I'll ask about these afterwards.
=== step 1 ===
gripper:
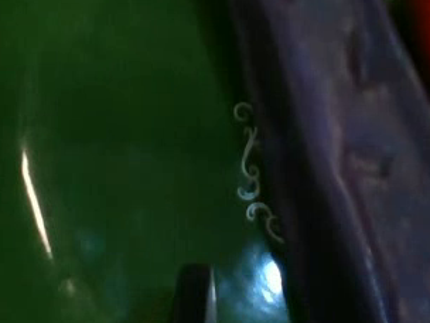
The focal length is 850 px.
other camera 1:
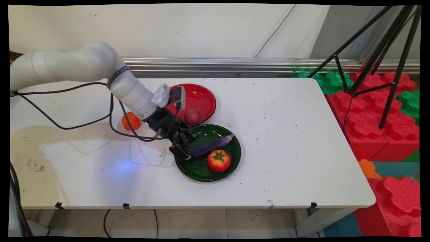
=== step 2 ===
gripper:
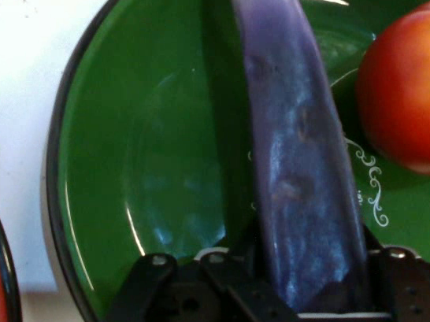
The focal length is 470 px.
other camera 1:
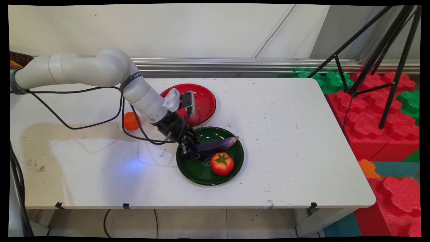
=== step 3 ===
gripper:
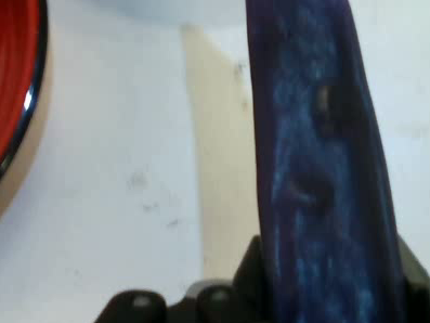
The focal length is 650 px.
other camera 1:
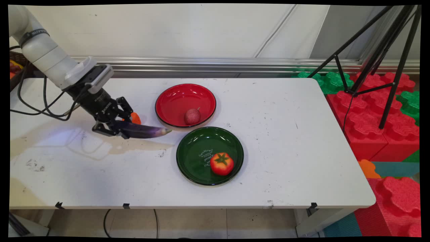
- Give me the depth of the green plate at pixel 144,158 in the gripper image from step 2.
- about 0.205 meters
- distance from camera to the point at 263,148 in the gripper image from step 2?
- about 0.166 meters
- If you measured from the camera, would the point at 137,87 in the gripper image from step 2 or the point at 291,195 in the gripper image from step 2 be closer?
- the point at 291,195 in the gripper image from step 2
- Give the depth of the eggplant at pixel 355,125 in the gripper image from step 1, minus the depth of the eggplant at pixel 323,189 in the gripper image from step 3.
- 0.048 meters
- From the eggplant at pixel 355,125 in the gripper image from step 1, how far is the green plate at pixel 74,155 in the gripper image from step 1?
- about 0.074 meters
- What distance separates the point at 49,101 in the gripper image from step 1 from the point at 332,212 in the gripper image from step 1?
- about 0.080 meters
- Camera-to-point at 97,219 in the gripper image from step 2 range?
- about 0.184 meters
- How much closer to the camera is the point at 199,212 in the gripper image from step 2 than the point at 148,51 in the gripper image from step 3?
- 0.110 meters
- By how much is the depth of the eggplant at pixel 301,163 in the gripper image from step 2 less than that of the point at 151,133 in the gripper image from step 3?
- 0.146 meters
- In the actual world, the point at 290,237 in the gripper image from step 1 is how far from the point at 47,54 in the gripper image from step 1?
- about 0.080 meters
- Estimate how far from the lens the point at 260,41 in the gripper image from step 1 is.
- about 0.215 meters
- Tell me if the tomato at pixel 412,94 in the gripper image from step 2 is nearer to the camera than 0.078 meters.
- nope
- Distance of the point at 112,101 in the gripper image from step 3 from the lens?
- about 0.310 meters
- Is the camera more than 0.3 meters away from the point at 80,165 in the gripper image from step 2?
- nope
